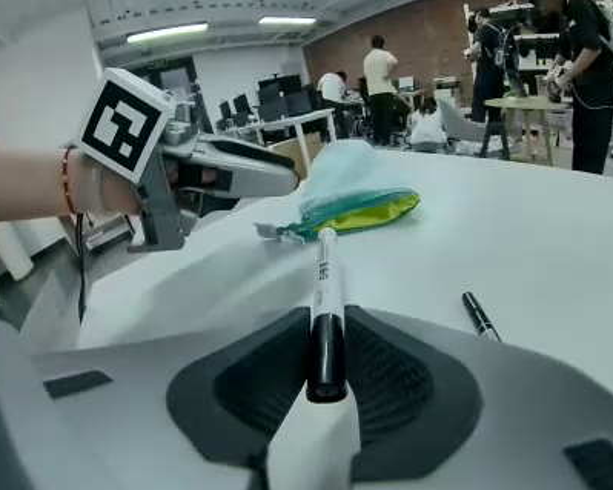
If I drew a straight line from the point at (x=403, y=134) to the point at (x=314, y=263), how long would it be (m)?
Close to 3.907 m.
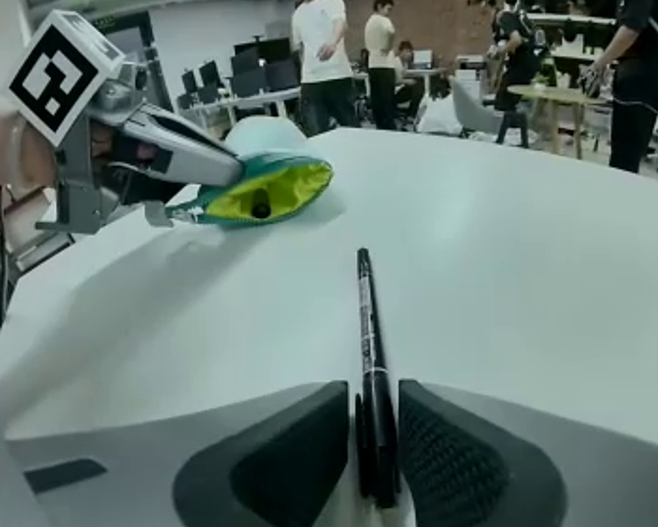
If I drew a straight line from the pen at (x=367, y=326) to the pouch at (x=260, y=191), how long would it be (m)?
Close to 0.174 m.
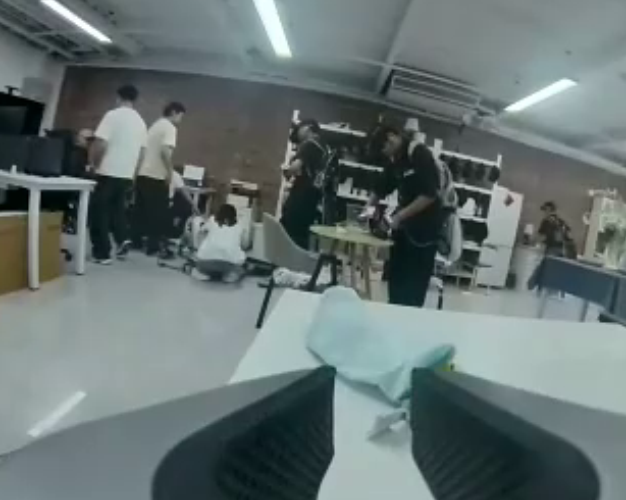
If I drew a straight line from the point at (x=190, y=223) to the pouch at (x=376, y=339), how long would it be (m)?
Close to 3.701 m.
